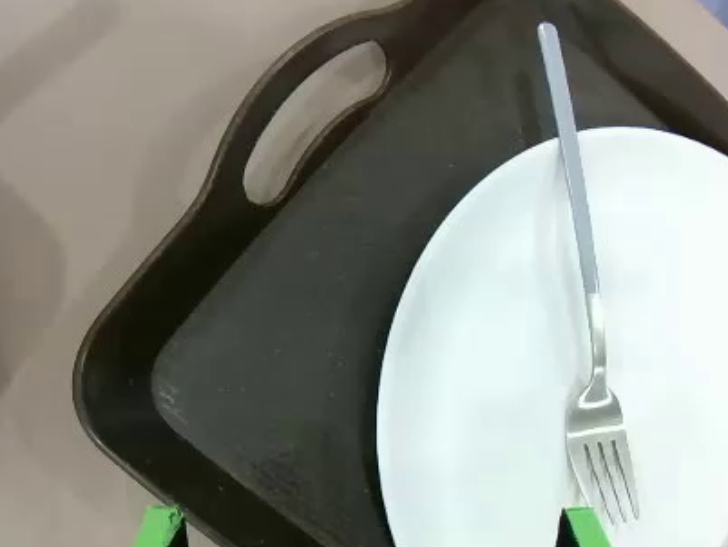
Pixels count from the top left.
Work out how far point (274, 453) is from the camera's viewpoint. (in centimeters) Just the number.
23.5
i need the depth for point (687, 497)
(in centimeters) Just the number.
25.0
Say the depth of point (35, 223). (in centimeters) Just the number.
24.3
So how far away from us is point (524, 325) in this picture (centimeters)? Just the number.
25.1
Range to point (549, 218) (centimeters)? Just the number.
25.8
